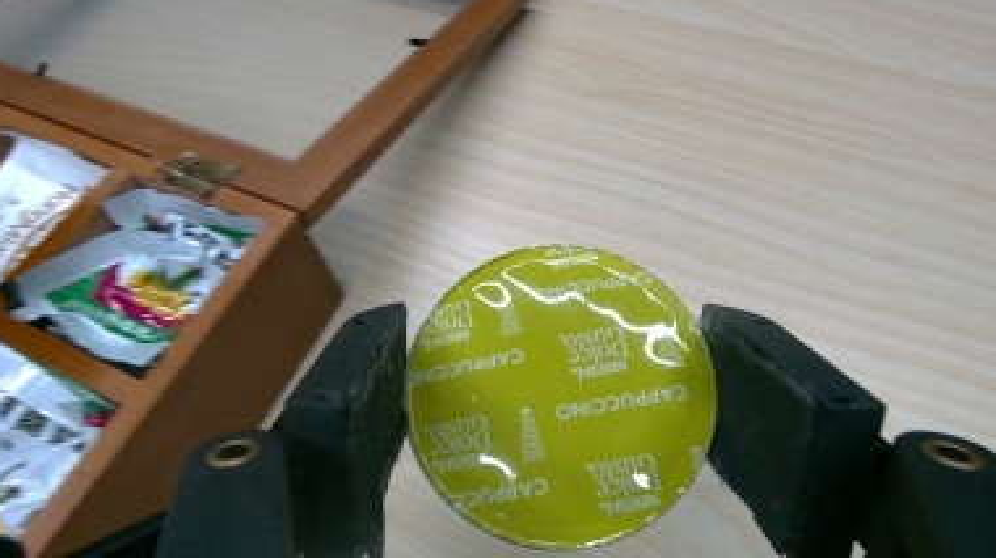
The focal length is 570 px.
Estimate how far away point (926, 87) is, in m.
0.255
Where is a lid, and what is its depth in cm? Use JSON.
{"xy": [562, 378], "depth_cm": 8.8}
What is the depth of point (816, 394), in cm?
6.9
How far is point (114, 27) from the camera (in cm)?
31.1
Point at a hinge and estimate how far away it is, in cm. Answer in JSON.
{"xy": [195, 174], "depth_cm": 18.6}
